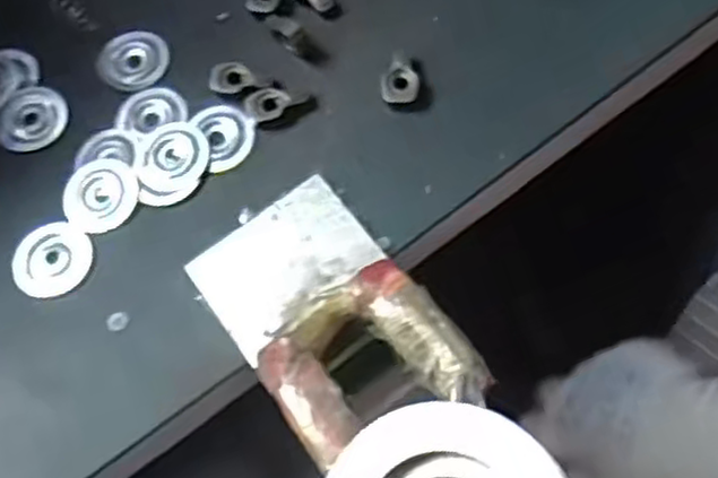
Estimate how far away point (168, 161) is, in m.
0.38
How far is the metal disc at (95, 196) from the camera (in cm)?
37.4
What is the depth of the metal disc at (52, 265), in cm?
36.5
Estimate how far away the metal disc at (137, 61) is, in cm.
39.8
